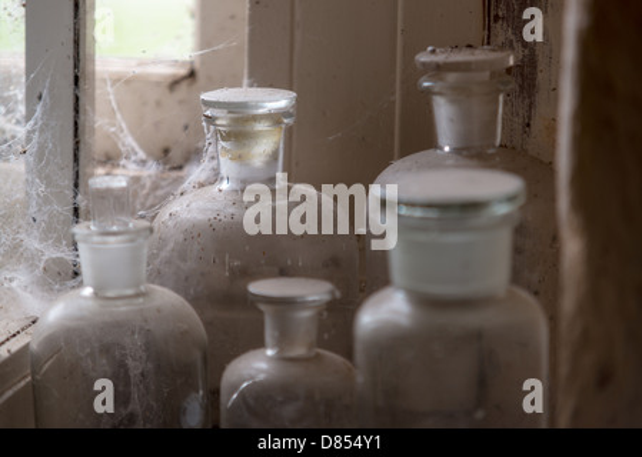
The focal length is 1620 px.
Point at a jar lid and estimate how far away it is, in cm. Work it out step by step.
Position in the image: (459, 193)
Edge pixels: (383, 196), (525, 192)
Size in pixels = sqrt((525 - 383)^2 + (196 - 192)^2) = 142 px
Actual size ≈ 6.1 cm
Distance = focal length * actual size / size in pixels = 1620 * 6.1 / 142 = 69.6 cm
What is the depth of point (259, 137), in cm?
87.8
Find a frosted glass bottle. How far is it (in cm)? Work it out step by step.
Position in the image: (235, 253)
Edge pixels: (218, 416), (232, 90)
Size in pixels = sqrt((232 - 218)^2 + (416 - 90)^2) = 326 px
Actual size ≈ 18.0 cm
Distance = focal length * actual size / size in pixels = 1620 * 18.0 / 326 = 89.4 cm
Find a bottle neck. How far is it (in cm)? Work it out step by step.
Position in the image: (452, 259)
Edge pixels: (389, 260), (511, 257)
Size in pixels = sqrt((511 - 389)^2 + (260 - 257)^2) = 122 px
Actual size ≈ 5.3 cm
Distance = focal length * actual size / size in pixels = 1620 * 5.3 / 122 = 70.4 cm
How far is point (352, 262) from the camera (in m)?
0.909
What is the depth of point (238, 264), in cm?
89.2
